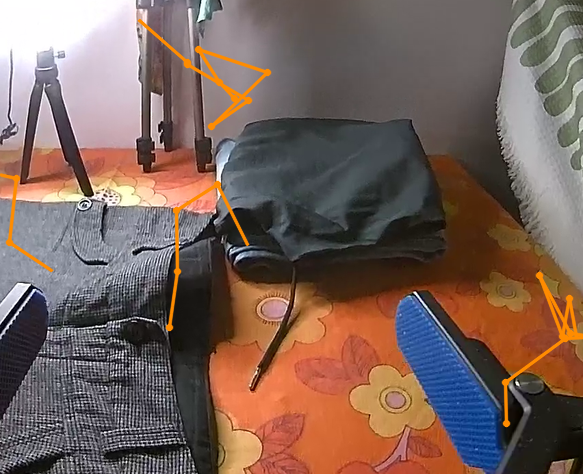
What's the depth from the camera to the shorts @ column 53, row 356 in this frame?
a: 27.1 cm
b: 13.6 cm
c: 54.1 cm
a: 27.1 cm
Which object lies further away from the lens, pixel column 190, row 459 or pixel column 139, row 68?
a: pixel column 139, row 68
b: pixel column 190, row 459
a: pixel column 139, row 68
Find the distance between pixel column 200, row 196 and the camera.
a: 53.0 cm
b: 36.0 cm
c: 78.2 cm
a: 53.0 cm
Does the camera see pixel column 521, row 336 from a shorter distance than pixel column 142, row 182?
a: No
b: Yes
b: Yes
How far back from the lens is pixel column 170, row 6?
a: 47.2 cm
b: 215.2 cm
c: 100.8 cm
a: 47.2 cm
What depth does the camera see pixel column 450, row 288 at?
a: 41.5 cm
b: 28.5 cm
a: 41.5 cm
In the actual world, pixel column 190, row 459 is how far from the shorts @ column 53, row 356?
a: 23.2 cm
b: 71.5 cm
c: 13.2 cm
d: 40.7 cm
c: 13.2 cm
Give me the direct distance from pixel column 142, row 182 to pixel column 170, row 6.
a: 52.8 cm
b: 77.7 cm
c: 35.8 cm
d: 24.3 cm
d: 24.3 cm
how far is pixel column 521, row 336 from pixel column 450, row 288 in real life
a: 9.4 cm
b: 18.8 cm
a: 9.4 cm
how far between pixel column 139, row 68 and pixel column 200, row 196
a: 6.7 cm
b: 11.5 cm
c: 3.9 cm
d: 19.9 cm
d: 19.9 cm
